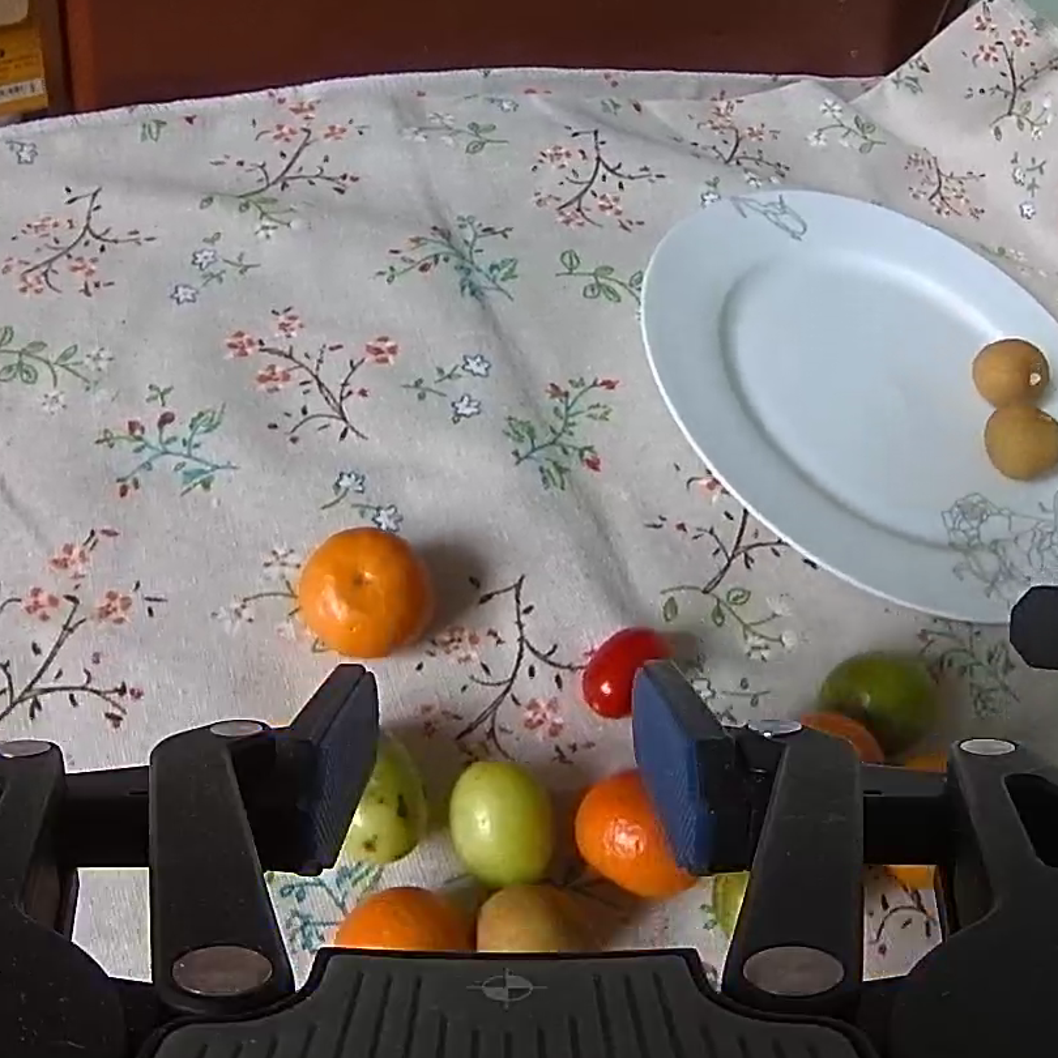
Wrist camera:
(1) Identify the one closer to the camera: the red cherry tomato at pixel (606, 683) or the brown fruit at pixel (1027, 442).
a: the brown fruit b: the red cherry tomato
Solution: b
(2) Nearer to camera: the orange at pixel (366, 601), or the plate at pixel (817, 331)?
a: the plate b: the orange
Solution: b
(3) Looking at the picture, what's the actual width of the orange at pixel (366, 601)?
a: 0.032 m b: 0.070 m c: 0.318 m d: 0.149 m
Solution: a
(4) Estimate the real-world distance between the brown fruit at pixel (1027, 442) and the orange at pixel (366, 601).
a: 0.238 m b: 1.149 m c: 0.523 m d: 2.525 m
Solution: a
